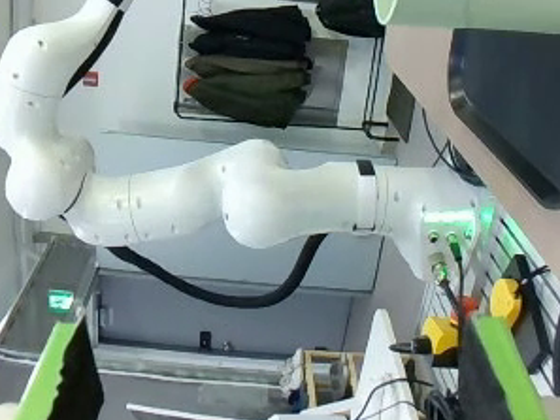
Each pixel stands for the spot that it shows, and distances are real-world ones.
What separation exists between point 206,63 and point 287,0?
27.43 inches

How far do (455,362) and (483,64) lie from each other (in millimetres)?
453

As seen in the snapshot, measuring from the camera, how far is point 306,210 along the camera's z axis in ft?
3.228

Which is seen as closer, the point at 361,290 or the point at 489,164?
the point at 489,164

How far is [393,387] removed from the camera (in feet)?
3.831

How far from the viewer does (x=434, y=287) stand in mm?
1029

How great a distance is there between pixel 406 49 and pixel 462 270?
336 mm

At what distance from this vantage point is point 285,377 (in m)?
3.920

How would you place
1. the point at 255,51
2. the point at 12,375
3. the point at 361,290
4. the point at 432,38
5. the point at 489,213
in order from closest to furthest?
1. the point at 432,38
2. the point at 489,213
3. the point at 12,375
4. the point at 255,51
5. the point at 361,290

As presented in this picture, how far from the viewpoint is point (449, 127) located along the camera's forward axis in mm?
774

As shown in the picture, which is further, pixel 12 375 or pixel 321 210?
pixel 12 375

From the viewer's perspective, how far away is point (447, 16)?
0.396 metres

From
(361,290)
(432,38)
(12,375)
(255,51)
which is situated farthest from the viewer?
(361,290)

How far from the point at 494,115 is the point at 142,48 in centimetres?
409.6

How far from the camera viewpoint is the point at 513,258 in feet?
2.814

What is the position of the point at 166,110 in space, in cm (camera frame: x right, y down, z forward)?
(-76.6, -67.2, 455.2)

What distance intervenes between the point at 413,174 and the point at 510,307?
0.917ft

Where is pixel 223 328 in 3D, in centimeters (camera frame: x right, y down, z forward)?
(-41.7, 88.9, 503.9)

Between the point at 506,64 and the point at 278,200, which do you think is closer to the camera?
the point at 506,64

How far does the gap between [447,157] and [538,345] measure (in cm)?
37.7

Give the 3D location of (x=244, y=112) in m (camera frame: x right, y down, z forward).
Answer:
(-0.219, -0.599, 4.157)

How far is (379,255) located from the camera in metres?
4.997

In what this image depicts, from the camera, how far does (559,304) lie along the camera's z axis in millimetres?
761
